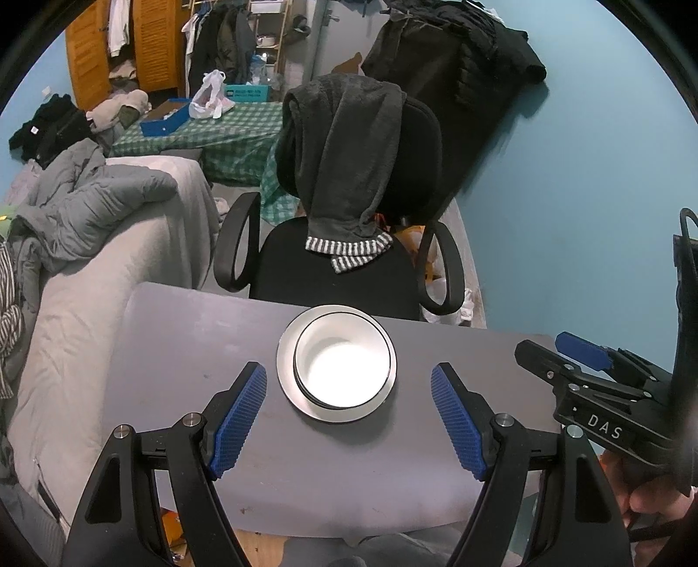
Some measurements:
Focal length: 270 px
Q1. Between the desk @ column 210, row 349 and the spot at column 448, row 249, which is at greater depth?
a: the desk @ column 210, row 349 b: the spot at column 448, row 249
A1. b

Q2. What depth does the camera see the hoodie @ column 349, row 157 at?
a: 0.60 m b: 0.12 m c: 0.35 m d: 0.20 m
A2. a

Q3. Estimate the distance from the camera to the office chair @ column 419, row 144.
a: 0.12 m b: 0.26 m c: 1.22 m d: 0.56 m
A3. d

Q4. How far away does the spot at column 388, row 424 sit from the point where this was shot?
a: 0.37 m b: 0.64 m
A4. a

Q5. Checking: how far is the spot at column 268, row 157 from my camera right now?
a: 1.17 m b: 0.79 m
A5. a

